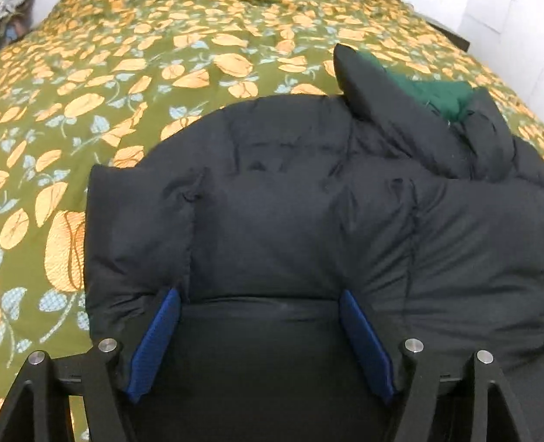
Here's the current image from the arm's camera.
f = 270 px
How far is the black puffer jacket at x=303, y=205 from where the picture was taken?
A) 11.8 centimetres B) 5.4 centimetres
A) 11.8 centimetres
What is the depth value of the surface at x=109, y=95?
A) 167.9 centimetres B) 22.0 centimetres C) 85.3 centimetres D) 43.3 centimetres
B) 22.0 centimetres
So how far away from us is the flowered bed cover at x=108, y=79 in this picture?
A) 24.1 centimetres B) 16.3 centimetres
A) 24.1 centimetres
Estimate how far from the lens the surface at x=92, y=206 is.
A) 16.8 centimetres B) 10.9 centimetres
B) 10.9 centimetres
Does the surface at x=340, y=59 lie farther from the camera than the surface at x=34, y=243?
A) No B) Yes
B) Yes
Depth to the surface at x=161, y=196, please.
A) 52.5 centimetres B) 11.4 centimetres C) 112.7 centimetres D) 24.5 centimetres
B) 11.4 centimetres
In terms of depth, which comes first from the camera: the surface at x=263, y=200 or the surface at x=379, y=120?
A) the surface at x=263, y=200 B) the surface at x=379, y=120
A) the surface at x=263, y=200
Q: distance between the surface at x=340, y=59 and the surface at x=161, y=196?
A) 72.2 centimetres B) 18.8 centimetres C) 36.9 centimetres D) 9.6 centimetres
B) 18.8 centimetres
